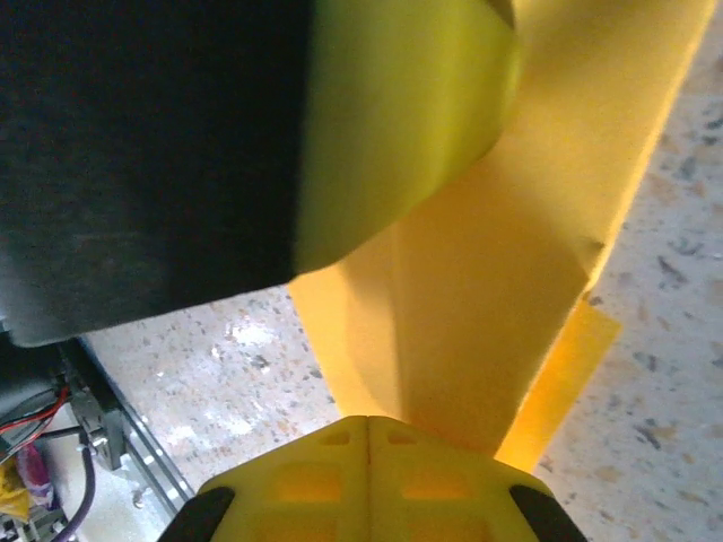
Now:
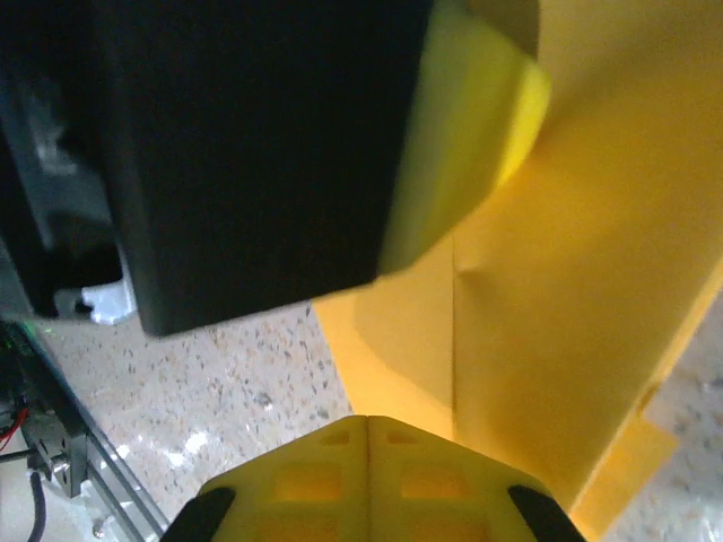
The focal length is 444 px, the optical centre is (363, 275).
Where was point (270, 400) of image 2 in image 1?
[266, 362]
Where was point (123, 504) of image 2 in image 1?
[157, 476]
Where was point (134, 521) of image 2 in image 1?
[167, 491]
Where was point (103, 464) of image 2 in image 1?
[136, 437]
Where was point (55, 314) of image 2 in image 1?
moved
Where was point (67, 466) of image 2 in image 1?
[105, 441]
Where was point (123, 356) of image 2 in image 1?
[138, 329]
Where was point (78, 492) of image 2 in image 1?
[119, 466]
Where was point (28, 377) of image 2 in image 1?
[65, 356]
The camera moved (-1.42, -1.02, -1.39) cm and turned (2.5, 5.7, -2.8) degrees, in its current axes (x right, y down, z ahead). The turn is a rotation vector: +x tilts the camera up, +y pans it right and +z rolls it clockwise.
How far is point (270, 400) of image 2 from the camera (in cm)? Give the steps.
Same point in image 1: (266, 362)
Lens distortion: small
Without the rotation = (266, 362) rotated by (-2.5, -5.7, 2.8) degrees = (213, 379)
Shift in x = 213 - 270 = -57 px
Pixels from centre = 213 - 363 = -150 px
Depth = (focal length · move right - pixels from centre · move ahead) / shift = (444 · (-1.42) - (-150) · (-1.39)) / (-57) = (-630.48 - 208.5) / (-57) = -838.98 / (-57) = 14.7 cm
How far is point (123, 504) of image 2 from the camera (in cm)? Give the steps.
Same point in image 1: (157, 476)
Lens distortion: small
Without the rotation = (157, 476) rotated by (-2.5, -5.7, 2.8) degrees = (84, 500)
Shift in x = 84 - 123 = -39 px
Pixels from centre = 84 - 363 = -279 px
Depth = (focal length · move right - pixels from centre · move ahead) / shift = (444 · (-1.42) - (-279) · (-1.39)) / (-39) = (-630.48 - 387.81) / (-39) = -1018.29 / (-39) = 26.1 cm
